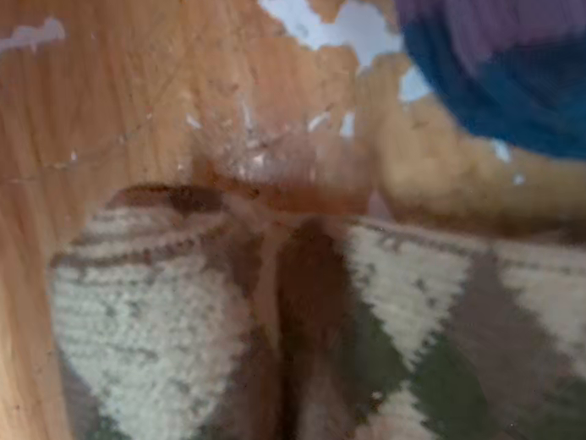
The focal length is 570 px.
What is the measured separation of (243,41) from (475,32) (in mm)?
36

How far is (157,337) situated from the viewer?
2.62 inches

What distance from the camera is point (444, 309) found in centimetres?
7.2

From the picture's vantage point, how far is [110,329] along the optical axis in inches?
2.65

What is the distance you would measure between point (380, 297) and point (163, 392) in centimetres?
3.0

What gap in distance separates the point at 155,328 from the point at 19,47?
71mm

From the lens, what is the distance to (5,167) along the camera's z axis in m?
0.110

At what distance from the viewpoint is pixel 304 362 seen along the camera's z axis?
80mm

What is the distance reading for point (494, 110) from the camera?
74 millimetres

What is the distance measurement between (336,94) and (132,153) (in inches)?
1.49

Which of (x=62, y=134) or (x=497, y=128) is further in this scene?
(x=62, y=134)

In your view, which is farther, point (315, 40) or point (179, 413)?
point (315, 40)

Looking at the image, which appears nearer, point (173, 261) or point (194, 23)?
point (173, 261)

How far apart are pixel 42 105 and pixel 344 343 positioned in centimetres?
7.2

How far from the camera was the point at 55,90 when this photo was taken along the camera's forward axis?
4.14 inches

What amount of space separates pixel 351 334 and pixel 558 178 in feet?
0.111

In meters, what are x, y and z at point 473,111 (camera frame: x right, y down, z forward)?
(0.021, -0.012, 0.075)

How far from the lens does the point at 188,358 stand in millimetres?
67

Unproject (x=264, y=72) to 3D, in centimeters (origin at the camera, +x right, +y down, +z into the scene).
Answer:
(-0.6, -2.2, 9.3)

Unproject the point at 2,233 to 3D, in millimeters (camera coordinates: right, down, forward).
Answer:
(-62, 3, 112)

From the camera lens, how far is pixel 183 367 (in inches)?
2.63
